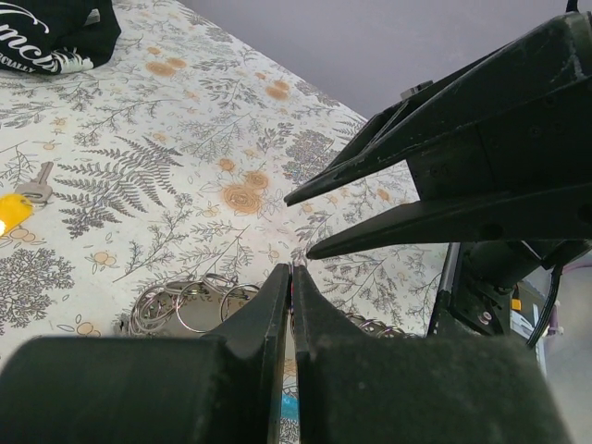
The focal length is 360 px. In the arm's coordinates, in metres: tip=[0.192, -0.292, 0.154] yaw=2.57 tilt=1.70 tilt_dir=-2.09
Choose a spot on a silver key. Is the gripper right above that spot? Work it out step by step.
Silver key: at (35, 190)
Where the gripper would land: (211, 401)
Error right in the image ≈ -0.174 m
Error up in the image ≈ 0.141 m
Image right, in the arm's axes = (cos(yaw), sin(yaw)) = (cos(2.57), sin(2.57)) = (-0.841, 0.541)
Image up, in the arm's axes = (-sin(yaw), cos(yaw)) = (-0.541, -0.841)
Move = error right × image right + error up × image up = -0.174 × (-0.841, 0.541) + 0.141 × (-0.541, -0.841) = (0.070, -0.213) m
New position = tip + move = (0.192, -0.292) + (0.070, -0.213) = (0.262, -0.505) m
Length of the move = √(0.070² + (-0.213)²) = 0.224 m
Lined up (within 0.02 m)? 0.224 ≥ 0.02, so no
